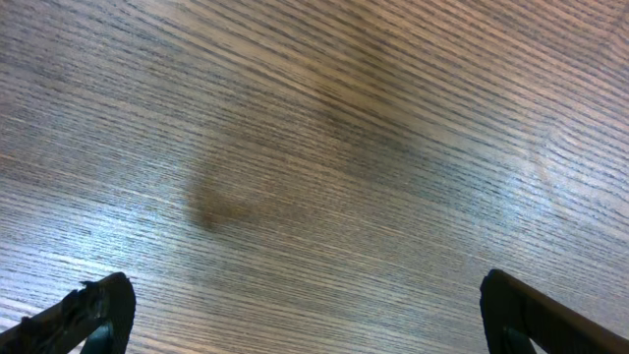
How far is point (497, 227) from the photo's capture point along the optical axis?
0.135 m

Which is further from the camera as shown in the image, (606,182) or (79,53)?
(606,182)

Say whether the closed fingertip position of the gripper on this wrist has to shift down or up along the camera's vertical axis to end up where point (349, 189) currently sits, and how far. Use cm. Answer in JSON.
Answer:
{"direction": "up", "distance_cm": 2.9}

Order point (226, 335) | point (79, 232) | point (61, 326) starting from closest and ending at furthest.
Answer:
1. point (61, 326)
2. point (79, 232)
3. point (226, 335)

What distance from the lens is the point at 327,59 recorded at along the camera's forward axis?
0.109 metres

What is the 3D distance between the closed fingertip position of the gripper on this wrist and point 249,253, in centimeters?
4.5

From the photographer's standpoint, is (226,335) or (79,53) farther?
(226,335)

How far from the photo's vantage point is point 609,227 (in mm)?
138

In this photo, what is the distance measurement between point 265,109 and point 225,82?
0.054 feet

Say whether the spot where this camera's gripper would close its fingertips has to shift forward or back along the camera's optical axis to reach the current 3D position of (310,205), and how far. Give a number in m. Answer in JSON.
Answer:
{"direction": "forward", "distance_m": 0.031}

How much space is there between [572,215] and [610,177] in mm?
21

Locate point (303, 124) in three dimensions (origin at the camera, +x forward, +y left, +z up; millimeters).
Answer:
(115, 5, 19)

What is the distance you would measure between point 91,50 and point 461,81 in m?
0.126

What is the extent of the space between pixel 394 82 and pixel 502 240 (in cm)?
8.4

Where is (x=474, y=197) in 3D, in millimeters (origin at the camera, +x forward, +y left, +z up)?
(129, -65, -8)

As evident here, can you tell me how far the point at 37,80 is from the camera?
0.105 m

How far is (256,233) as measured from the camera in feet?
0.422

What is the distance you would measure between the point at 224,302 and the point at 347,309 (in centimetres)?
5.4

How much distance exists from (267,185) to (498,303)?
3.28 inches

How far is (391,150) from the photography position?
12.1 centimetres

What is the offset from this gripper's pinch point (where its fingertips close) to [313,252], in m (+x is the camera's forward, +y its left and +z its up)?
(0.038, 0.000, 0.003)

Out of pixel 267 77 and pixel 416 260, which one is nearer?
pixel 267 77

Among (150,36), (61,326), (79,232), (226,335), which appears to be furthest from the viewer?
(226,335)

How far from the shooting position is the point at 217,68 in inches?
4.23

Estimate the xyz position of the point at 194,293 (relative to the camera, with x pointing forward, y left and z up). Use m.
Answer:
(0.136, 0.052, -0.050)

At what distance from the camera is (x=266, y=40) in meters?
0.106

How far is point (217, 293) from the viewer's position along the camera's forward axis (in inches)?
5.39
